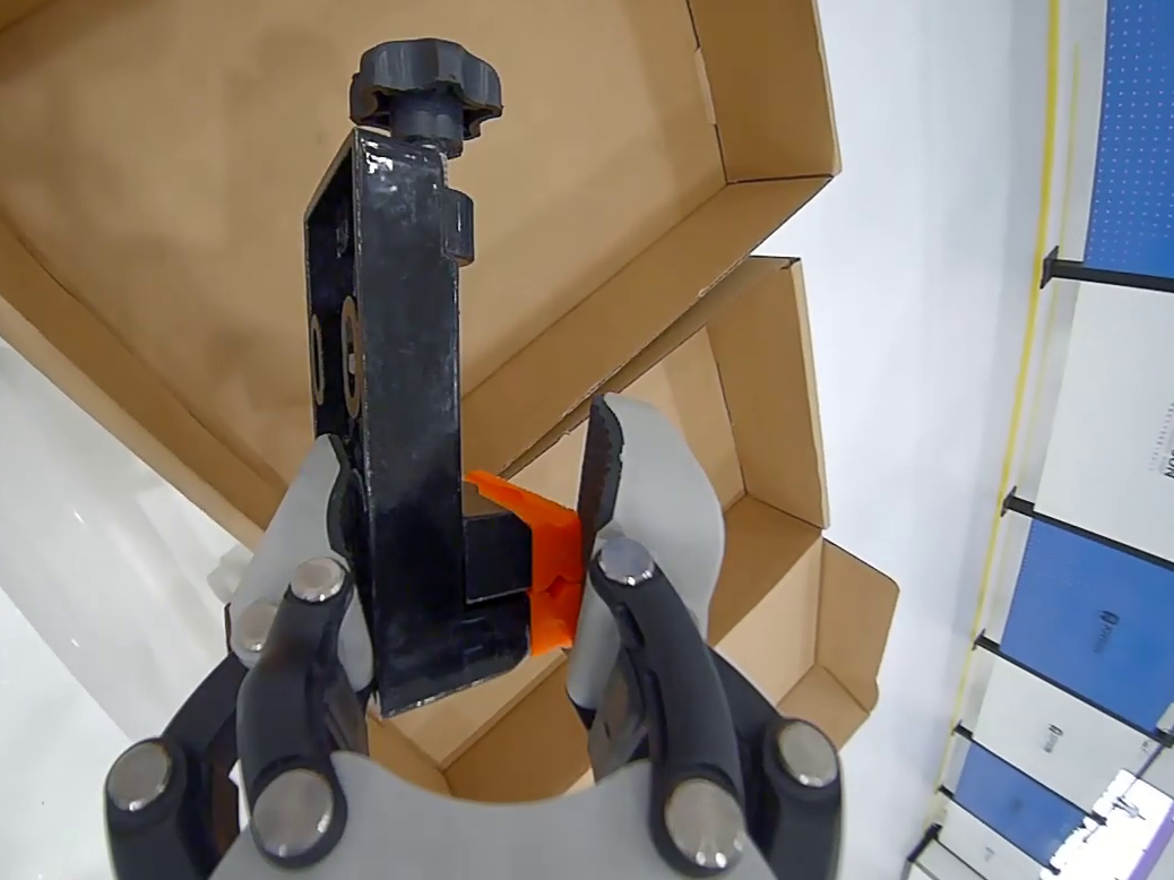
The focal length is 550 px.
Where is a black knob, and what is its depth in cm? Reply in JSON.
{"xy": [424, 91], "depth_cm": 10.1}
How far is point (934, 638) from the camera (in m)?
3.027
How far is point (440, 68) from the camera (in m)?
0.099
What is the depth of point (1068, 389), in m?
2.409
